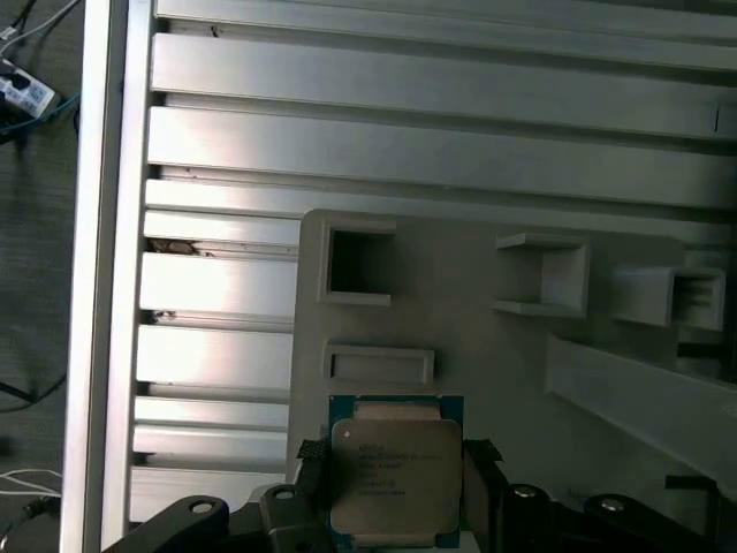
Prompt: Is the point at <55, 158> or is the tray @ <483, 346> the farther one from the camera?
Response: The point at <55, 158>

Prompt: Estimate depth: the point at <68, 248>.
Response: 1030 millimeters

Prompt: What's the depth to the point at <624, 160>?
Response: 257 millimeters

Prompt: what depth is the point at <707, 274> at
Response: 217 millimeters

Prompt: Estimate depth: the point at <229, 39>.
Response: 244 millimeters

